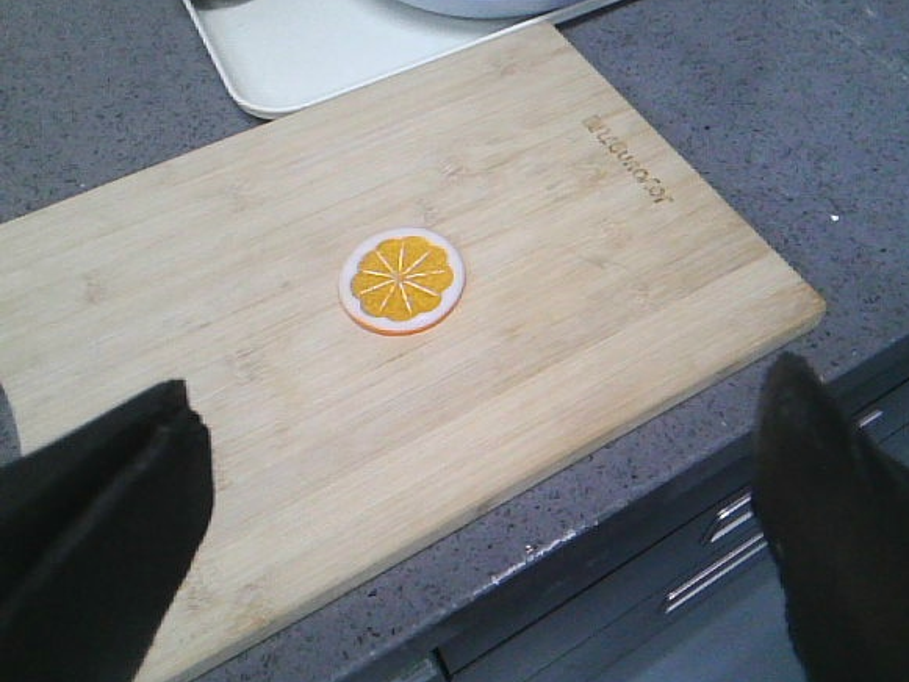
Looking at this photo directly, which side of the picture is the wooden cutting board @ [620, 288] on, left or right?
=> right
If one sentence says the tray @ [310, 36] is not left of centre and another says the tray @ [310, 36] is not right of centre, which sentence is correct, the first or the second?
=> the second
